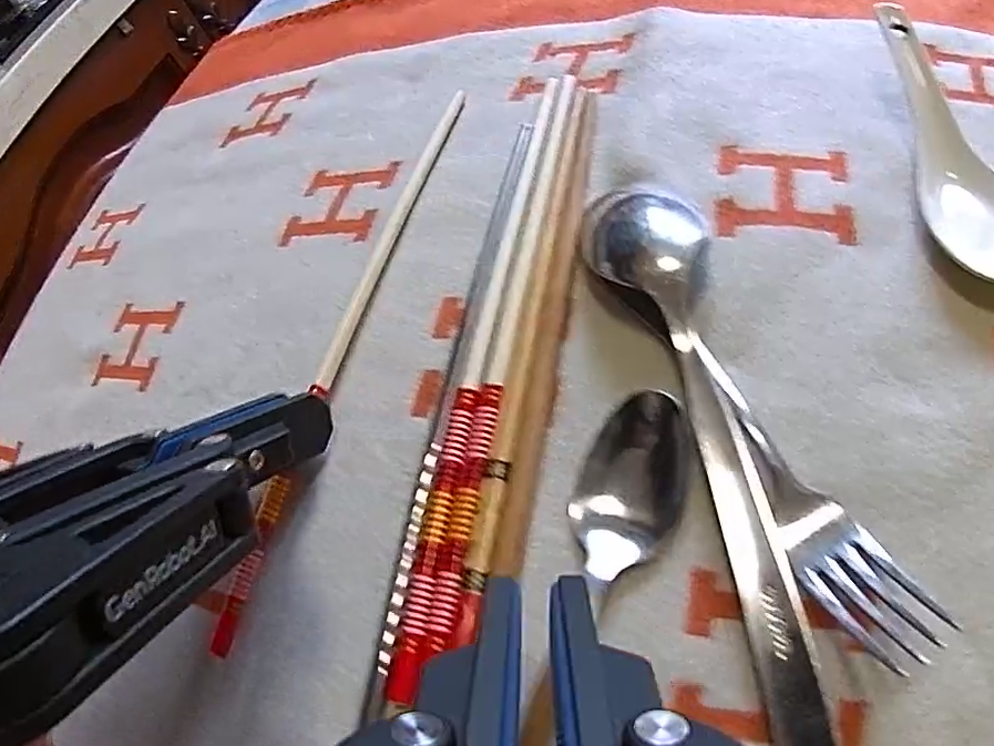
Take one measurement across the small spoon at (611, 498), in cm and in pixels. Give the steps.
Physical span ≈ 2.8 cm
Endpoints: (576, 483), (676, 525)
Apparent span = √((676 − 576)² + (525 − 483)²) = 108 px
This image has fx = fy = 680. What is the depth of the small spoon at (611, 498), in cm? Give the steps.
Depth = focal length × physical span ÷ apparent span = 680 × 2.8 ÷ 108 = 17.6 cm
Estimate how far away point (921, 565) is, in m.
0.141
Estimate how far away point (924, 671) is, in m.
0.130
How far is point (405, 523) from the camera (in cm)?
18.5
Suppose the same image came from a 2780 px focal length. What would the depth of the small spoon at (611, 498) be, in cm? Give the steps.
Depth = focal length × physical span ÷ apparent span = 2780 × 2.8 ÷ 108 = 72.1 cm
